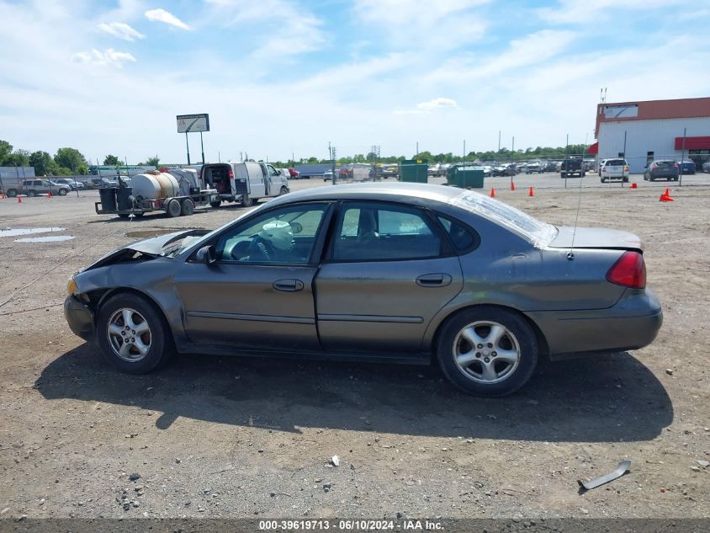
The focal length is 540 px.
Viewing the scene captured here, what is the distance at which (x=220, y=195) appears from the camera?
936 inches

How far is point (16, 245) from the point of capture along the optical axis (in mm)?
12748

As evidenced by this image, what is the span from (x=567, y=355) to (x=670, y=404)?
793 millimetres

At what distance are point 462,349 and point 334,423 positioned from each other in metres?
1.06

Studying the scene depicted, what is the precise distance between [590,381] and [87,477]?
360cm

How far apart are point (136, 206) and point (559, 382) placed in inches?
738

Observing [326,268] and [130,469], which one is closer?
[130,469]

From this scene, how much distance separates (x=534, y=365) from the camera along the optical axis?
384cm

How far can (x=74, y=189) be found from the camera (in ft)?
167

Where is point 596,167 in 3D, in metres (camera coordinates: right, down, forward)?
(24.98, -10.29, 55.95)

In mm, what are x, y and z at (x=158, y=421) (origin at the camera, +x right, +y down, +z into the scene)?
(-1384, 1091, 3806)

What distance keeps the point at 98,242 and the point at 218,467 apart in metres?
11.4

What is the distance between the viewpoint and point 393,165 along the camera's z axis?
54404 mm

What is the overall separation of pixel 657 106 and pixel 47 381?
65042 mm

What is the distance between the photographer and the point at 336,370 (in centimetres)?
459

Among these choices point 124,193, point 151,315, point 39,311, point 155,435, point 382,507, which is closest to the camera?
point 382,507

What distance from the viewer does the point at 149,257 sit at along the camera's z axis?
15.2 feet

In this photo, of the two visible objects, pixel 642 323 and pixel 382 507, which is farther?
pixel 642 323

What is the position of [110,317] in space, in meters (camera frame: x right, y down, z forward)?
(-2.08, 0.43, 4.59)

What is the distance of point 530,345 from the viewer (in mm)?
3813

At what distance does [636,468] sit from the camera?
3092 mm

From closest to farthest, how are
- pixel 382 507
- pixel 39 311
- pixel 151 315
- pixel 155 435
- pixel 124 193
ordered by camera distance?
pixel 382 507 < pixel 155 435 < pixel 151 315 < pixel 39 311 < pixel 124 193
